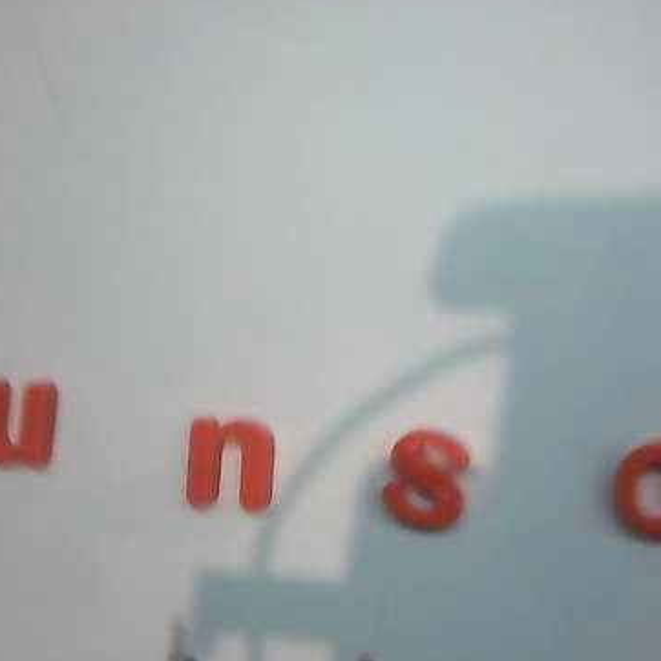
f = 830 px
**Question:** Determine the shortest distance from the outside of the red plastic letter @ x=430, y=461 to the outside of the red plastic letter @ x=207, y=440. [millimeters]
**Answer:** 30 millimetres

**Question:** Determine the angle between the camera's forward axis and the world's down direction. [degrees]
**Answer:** 19°

